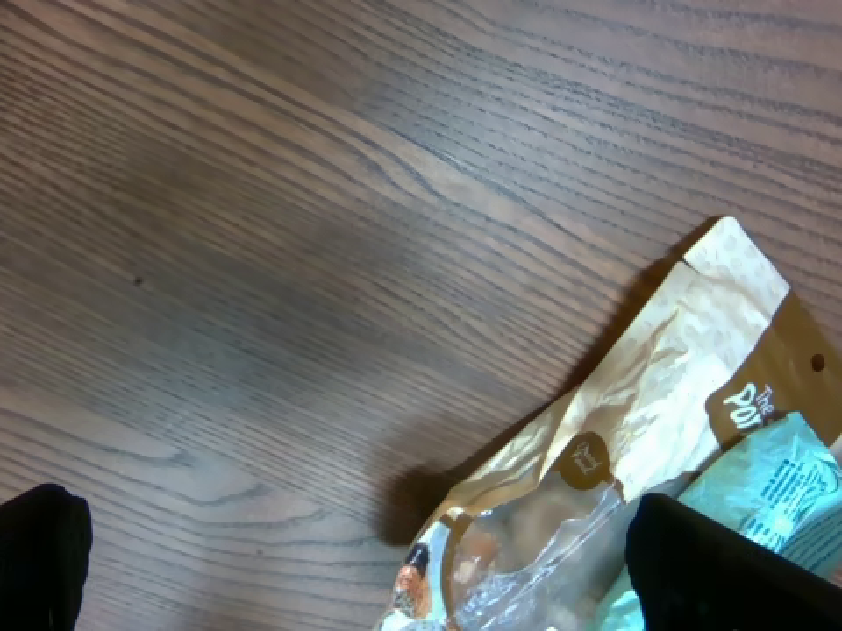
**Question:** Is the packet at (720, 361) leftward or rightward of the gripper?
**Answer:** Right.

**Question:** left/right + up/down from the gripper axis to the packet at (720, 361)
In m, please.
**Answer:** It's 0.14 m to the right and 0.04 m down in the gripper's frame.

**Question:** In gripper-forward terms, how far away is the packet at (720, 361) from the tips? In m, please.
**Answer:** 0.12 m or so.

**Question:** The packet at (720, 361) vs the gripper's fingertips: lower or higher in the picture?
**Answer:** In the picture, the packet at (720, 361) appears higher than the gripper's fingertips.

